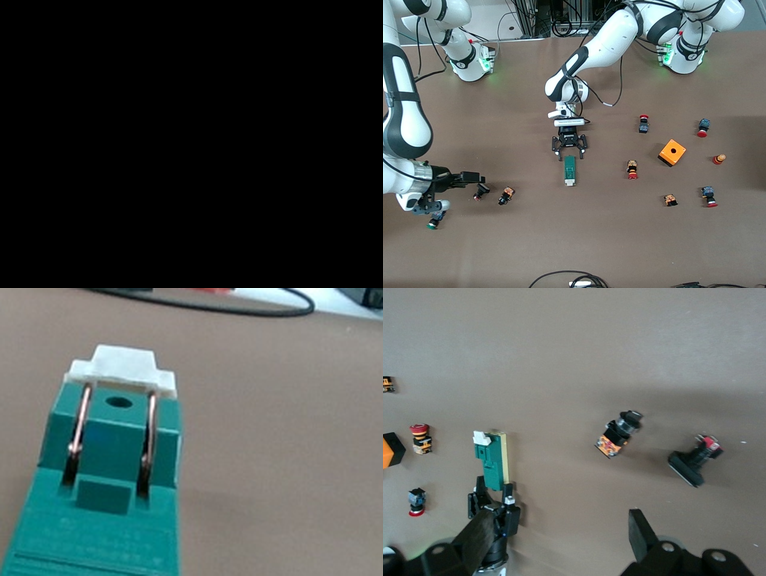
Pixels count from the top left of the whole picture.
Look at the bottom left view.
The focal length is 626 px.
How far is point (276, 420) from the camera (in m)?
0.335
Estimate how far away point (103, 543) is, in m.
0.161
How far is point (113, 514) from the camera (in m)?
0.174
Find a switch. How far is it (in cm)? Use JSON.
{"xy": [87, 565], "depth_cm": 15.3}
